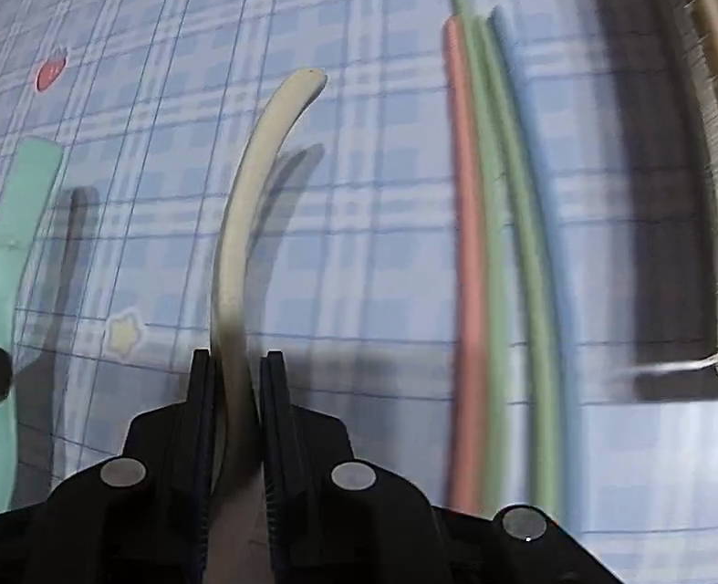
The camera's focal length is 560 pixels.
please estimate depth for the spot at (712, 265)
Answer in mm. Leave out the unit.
136
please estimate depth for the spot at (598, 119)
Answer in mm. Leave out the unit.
160
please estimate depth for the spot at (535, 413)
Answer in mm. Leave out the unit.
143
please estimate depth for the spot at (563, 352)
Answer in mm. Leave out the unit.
146
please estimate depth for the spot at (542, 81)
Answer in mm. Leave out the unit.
169
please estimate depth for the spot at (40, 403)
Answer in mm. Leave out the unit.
200
